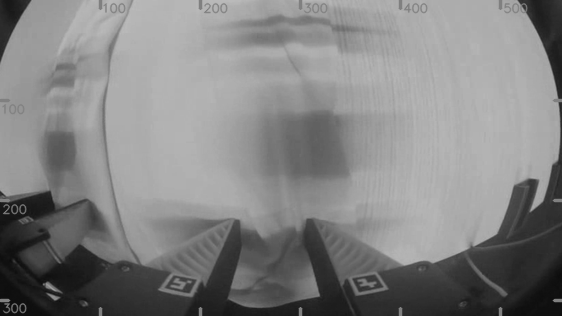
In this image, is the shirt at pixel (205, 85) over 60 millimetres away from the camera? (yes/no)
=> Yes
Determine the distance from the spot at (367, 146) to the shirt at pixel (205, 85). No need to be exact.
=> About 110 millimetres
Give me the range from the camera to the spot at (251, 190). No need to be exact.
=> About 133 millimetres
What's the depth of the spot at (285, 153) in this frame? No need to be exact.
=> About 131 millimetres
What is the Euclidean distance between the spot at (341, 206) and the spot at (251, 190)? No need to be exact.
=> About 59 millimetres
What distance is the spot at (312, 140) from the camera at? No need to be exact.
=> About 131 millimetres
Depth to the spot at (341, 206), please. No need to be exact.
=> About 137 millimetres
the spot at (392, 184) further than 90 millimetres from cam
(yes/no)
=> Yes
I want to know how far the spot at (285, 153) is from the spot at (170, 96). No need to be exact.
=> About 83 millimetres
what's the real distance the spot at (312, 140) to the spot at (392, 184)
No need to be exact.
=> About 65 millimetres
